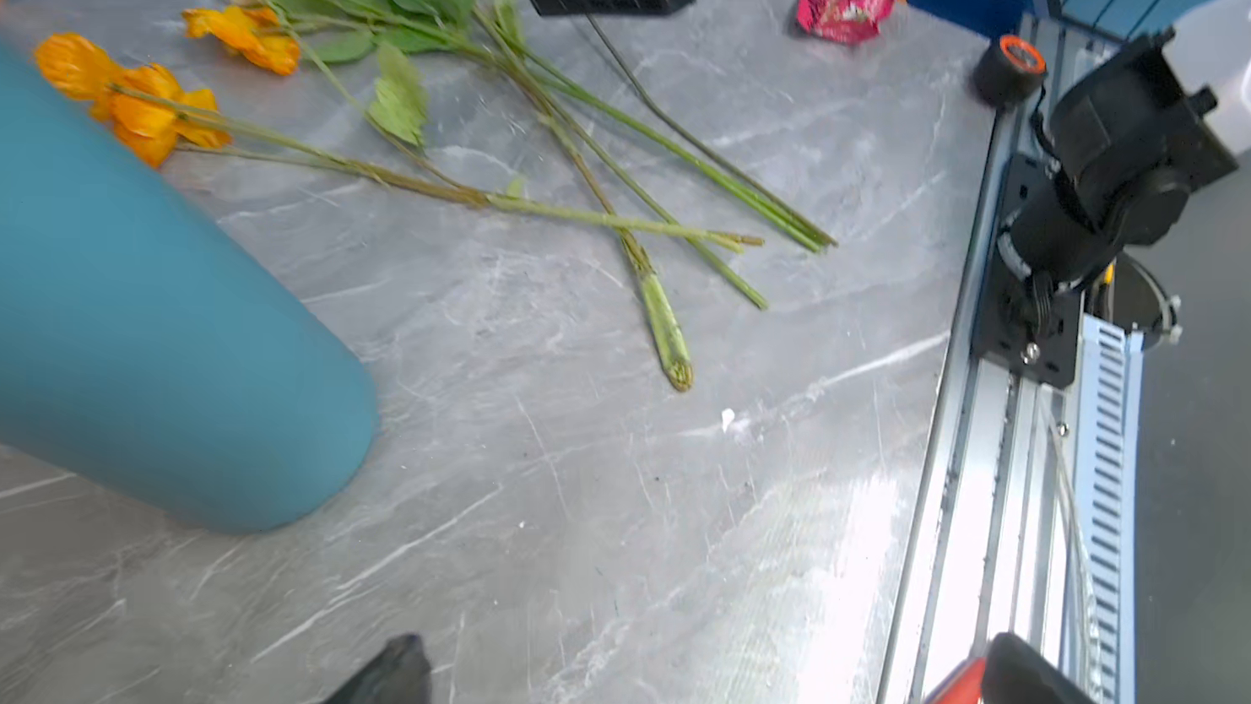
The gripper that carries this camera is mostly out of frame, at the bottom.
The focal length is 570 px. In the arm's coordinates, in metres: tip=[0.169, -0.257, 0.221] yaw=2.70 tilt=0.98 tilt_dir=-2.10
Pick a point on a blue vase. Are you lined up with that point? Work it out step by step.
Blue vase: pixel (112, 340)
Where the gripper would land if lowered straight down: (645, 681)
Error right in the image: about -0.163 m
Error up in the image: about 0.081 m
Image right, in the arm's axes = (cos(yaw), sin(yaw)) = (cos(2.70), sin(2.70)) = (-0.904, 0.427)
Image up, in the arm's axes = (-sin(yaw), cos(yaw)) = (-0.427, -0.904)
Move = error right * image right + error up * image up = -0.163 * (-0.904, 0.427) + 0.081 * (-0.427, -0.904) = (0.113, -0.143) m
Goal = tip + move = (0.169, -0.257) + (0.113, -0.143) = (0.282, -0.400) m
Distance to move = sqrt(0.113^2 + (-0.143)^2) = 0.182 m
Lined up (within 0.02 m)? 0.182 >= 0.02, so no
